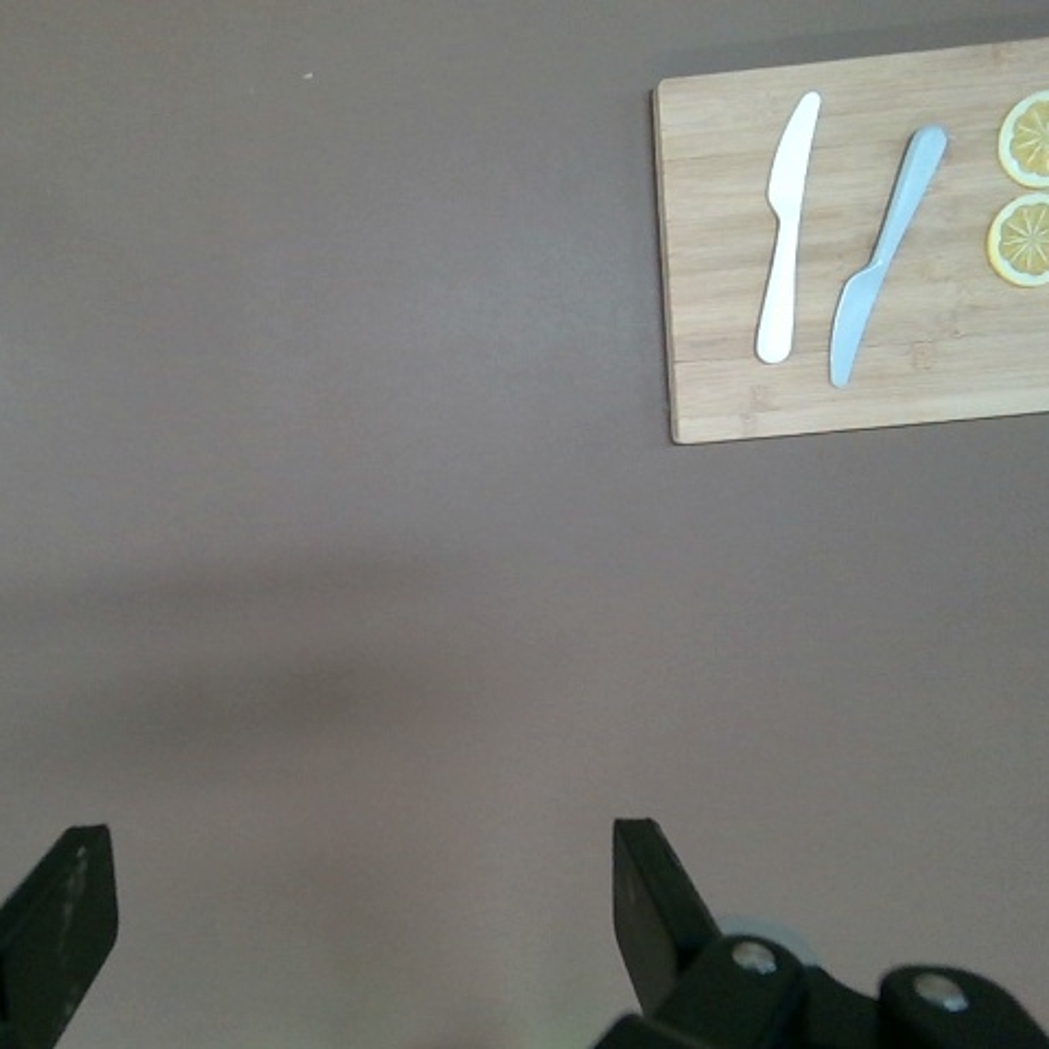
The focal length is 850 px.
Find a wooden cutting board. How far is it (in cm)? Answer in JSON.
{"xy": [962, 344], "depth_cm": 56.4}
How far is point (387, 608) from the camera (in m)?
0.611
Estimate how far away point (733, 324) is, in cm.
56.7
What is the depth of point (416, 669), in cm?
61.6
